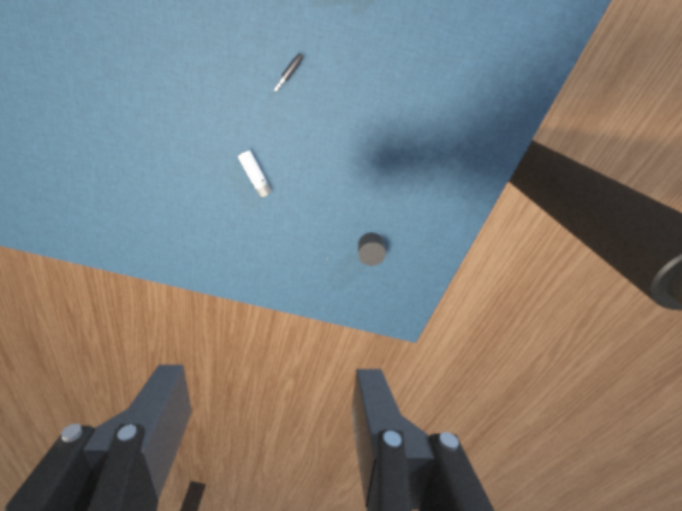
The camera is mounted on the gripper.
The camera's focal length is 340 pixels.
If the jaws kept going straight ahead, would they pass within 3 centimetres of the battery?
Answer:
No
If the jaws kept going straight ahead, would they pass within 5 centimetres of the cap?
Answer:
No
Should the end effector go left or right so it's aligned with the surface at [30, 33]? Use a full sentence.
Answer:
The side of the gripper that the surface at [30, 33] is on is the left.
How should I move — left/right, up/down — so the gripper aims at the surface at [527, 104]? No need to be exact. Use a full sentence.
Answer:
The gripper is lined up with the surface at [527, 104] once it moves 22 centimetres right and 9 centimetres up.
Horizontal alignment with the surface at [220, 210] requires moving which way, left or right? Use a full sentence.
Answer:
For alignment with the surface at [220, 210], the direction of travel is left.
Suppose you drive the end effector forward by 59 centimetres. Would you still come up short of the battery?
Answer:
No
What is the projected distance from the fingertips to the plug along the approach direction? No need to be exact. Use a full sentence.
Answer:
To be level with the plug, the gripper must still advance 27 centimetres.
